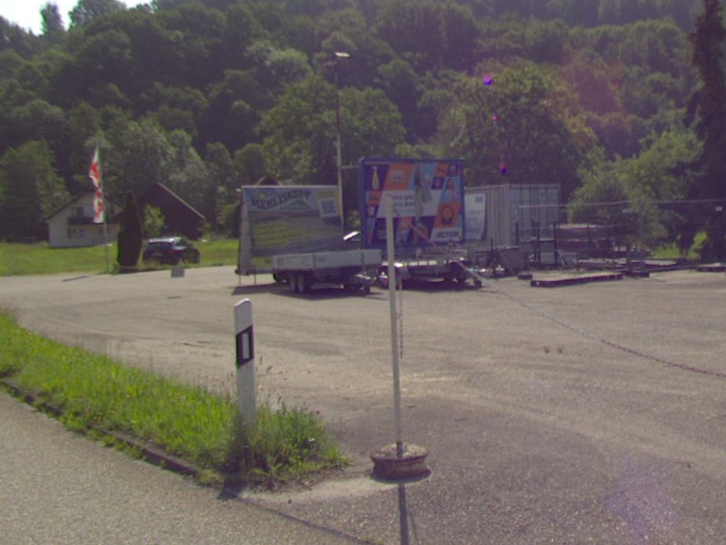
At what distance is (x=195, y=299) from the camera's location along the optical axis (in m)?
25.1

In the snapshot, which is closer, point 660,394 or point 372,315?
point 660,394

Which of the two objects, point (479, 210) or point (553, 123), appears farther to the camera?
point (553, 123)

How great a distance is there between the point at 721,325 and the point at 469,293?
9429mm

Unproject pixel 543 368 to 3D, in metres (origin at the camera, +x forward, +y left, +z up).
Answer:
(10.44, -2.12, -1.10)

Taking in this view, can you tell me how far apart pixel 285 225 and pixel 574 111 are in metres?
54.5

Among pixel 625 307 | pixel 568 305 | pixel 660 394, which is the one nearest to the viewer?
pixel 660 394

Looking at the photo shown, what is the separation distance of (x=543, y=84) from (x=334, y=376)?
59.8 metres

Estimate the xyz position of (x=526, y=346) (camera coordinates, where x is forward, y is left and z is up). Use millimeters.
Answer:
(12323, -2266, -998)

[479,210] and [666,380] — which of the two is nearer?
[666,380]

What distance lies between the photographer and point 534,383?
9500 mm

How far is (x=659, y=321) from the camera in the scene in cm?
1423

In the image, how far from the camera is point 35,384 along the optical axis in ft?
35.0

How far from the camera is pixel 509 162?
206 feet

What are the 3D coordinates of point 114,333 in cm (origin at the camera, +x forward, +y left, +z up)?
(1843, 467, -113)

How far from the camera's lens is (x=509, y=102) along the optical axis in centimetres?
6485

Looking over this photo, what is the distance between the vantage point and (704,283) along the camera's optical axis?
2081 cm

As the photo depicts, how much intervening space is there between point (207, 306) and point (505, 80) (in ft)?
164

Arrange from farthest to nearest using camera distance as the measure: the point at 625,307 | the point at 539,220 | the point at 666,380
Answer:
the point at 539,220
the point at 625,307
the point at 666,380

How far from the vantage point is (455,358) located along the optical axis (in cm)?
1157

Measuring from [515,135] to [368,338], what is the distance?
174ft

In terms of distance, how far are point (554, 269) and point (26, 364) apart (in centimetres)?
1856

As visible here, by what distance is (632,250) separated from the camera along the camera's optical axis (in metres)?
28.6
